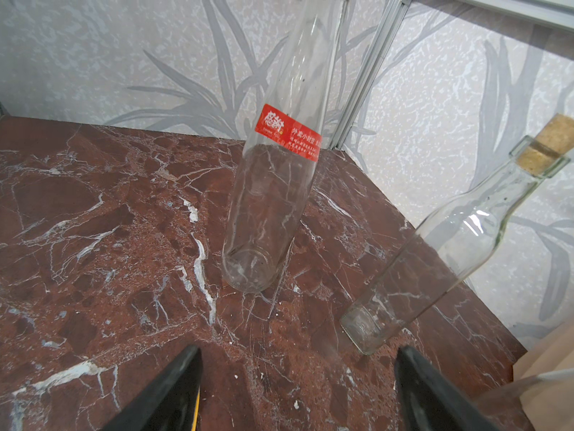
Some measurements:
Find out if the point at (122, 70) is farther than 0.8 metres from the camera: No
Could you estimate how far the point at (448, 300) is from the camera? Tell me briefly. The depth of the point at (448, 300) is 0.412 metres.
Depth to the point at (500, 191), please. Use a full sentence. The point at (500, 191) appears at a camera distance of 0.175 metres.
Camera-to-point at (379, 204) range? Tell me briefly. The point at (379, 204) is at a depth of 0.572 metres.
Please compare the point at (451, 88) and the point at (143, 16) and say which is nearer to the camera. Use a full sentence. Comparing the point at (451, 88) with the point at (143, 16), the nearer to the camera is the point at (143, 16).
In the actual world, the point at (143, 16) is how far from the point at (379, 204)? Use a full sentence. The point at (143, 16) and the point at (379, 204) are 0.570 metres apart.
